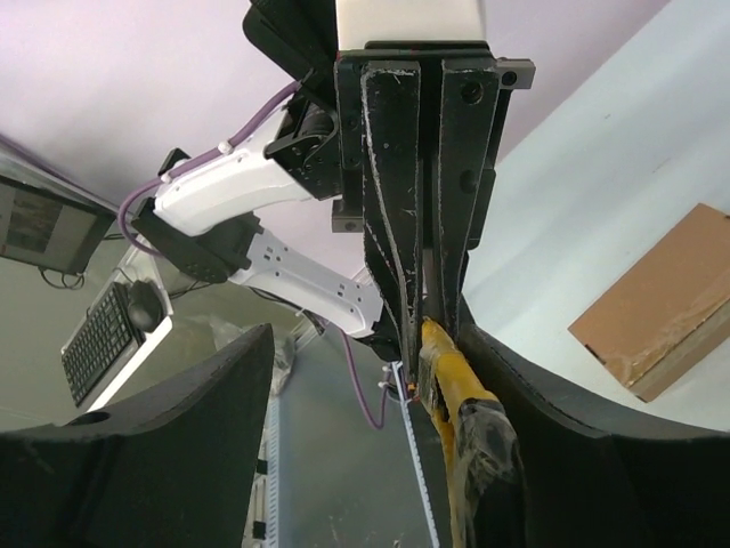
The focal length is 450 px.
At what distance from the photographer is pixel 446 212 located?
0.187 m

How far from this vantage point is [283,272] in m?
0.535

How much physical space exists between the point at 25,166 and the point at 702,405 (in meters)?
0.988

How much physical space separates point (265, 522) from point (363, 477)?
294 millimetres

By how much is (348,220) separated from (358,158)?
42 millimetres

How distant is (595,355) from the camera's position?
17.70 inches

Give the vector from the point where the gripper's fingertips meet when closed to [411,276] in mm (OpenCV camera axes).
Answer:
(18, -17, 33)

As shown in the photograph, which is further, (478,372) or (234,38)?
(234,38)

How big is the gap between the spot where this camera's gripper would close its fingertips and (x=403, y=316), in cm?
4.0

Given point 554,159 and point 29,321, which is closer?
point 554,159

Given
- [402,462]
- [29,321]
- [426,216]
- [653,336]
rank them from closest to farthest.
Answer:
[426,216] → [653,336] → [402,462] → [29,321]

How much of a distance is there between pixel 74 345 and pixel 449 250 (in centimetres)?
100.8

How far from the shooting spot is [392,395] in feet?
2.425

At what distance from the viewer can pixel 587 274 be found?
0.560 m

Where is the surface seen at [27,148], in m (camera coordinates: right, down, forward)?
(-0.568, -0.213, 0.732)

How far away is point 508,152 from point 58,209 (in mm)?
800

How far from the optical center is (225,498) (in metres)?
0.088

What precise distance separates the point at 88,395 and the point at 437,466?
70.6 cm

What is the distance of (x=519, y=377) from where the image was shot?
0.093 metres

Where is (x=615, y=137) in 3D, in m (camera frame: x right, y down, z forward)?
(0.347, -0.197, 0.625)

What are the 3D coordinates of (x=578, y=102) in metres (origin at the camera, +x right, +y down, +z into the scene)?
(0.339, -0.284, 0.718)

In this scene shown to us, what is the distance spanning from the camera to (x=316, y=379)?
95.5cm

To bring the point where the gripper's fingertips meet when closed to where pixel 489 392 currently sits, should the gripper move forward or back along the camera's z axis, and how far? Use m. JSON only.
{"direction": "back", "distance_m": 0.052}

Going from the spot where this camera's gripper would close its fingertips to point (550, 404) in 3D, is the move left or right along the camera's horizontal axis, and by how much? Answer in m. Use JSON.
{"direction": "right", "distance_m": 0.032}

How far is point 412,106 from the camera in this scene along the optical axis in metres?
0.167

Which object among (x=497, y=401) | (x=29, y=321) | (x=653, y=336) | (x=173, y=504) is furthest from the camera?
(x=29, y=321)

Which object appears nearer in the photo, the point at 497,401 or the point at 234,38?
the point at 497,401
